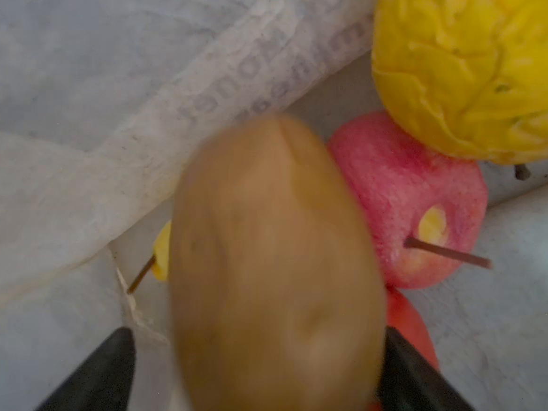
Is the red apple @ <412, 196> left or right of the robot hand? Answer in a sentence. Aligning the TCP with the red apple @ <412, 196> requires a shift to the right.
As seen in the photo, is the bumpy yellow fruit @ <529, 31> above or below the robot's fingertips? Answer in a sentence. The bumpy yellow fruit @ <529, 31> appears above the robot's fingertips in the photo.
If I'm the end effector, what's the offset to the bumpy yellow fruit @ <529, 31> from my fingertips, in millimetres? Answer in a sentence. For the jaws to reach the bumpy yellow fruit @ <529, 31>, they need to travel 49 mm right, 82 mm up and 3 mm back.
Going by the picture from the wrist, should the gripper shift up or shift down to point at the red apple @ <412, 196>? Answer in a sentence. In the wrist camera image, pointing straight at the red apple @ <412, 196> requires the gripper to move up.
